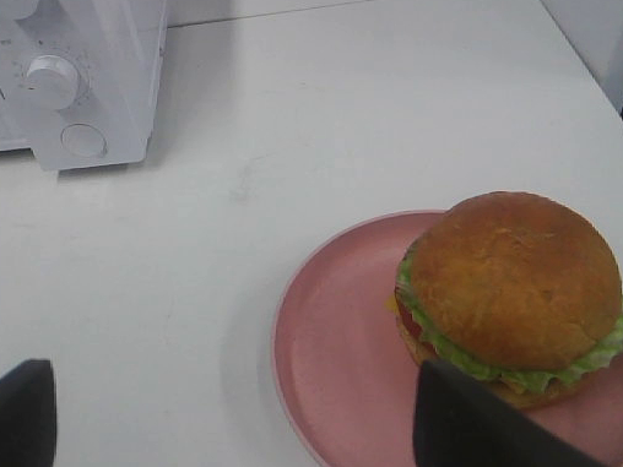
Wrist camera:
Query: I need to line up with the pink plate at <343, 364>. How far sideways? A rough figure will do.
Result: Maybe 7 centimetres right.
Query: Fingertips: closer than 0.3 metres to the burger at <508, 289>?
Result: yes
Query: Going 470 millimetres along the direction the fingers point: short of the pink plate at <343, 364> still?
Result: no
